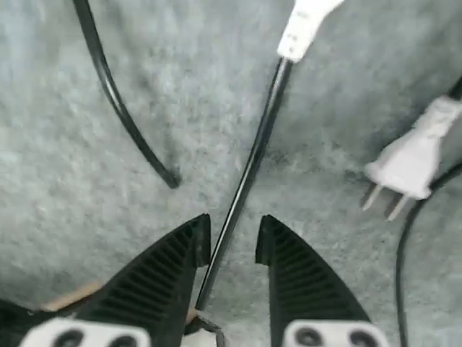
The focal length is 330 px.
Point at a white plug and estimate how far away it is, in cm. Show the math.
Location: (405, 169)
Edge pixels: (397, 140), (432, 177)
Size in pixels = sqrt((432 - 397)^2 + (177 - 140)^2) = 51 px
Physical size ≈ 2.2 cm
Depth = focal length * physical size / size in pixels = 330 * 2.2 / 51 = 14.2 cm
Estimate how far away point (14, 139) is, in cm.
14.7
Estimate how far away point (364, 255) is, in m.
0.172
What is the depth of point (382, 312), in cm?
19.4
